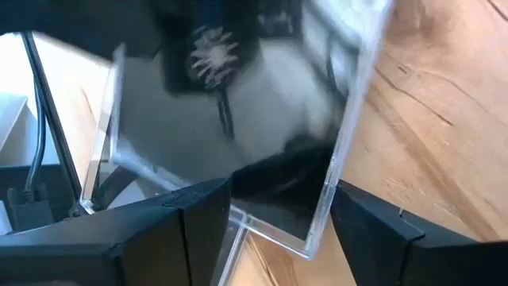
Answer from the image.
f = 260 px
> how far ahead of the gripper tips is the case near (237, 136) along its axis
A rough figure will do.
roughly 26 mm
> How much up or down, in gripper terms, separates the jaws' aim from the case near (237, 136)? A rough figure will do.
14 mm up
> sideways offset the case near (237, 136) vs gripper
A rough figure will do.
21 mm to the left
